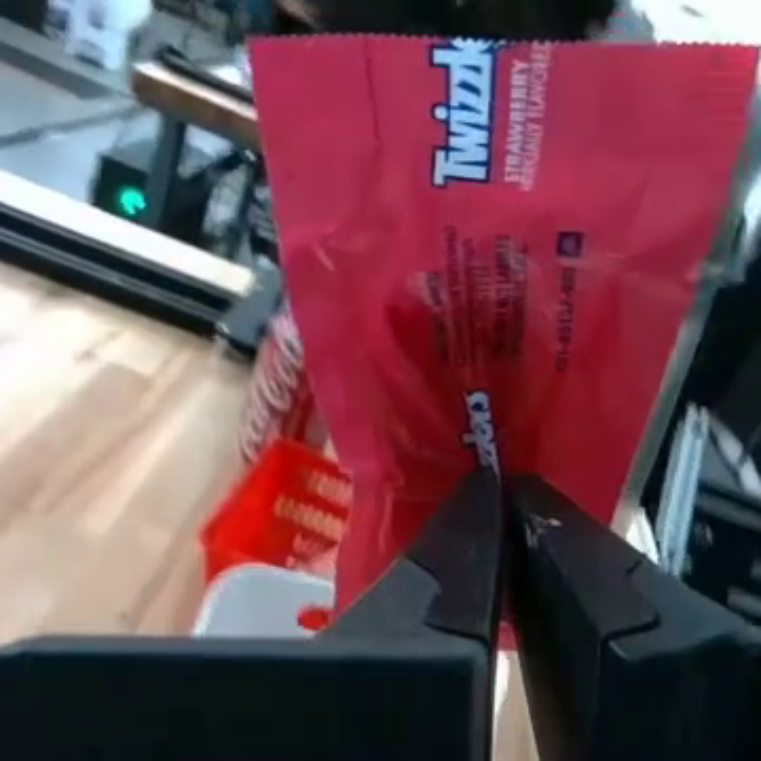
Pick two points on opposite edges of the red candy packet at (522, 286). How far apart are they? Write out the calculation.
Actual size ≈ 6.0 cm
Edge pixels: (301, 323), (703, 257)
Apparent size = √((703 - 301)² + (323 - 257)²) = 407 px
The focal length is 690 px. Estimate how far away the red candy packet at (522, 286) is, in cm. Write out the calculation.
Distance = focal length · actual size / apparent size = 690 · 6.0 / 407 = 10.2 cm
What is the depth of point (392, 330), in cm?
10.3
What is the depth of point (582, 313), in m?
0.101
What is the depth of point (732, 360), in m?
0.610
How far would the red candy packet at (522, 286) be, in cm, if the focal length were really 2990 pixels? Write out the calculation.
Distance = focal length · actual size / apparent size = 2990 · 6.0 / 407 = 44.1 cm
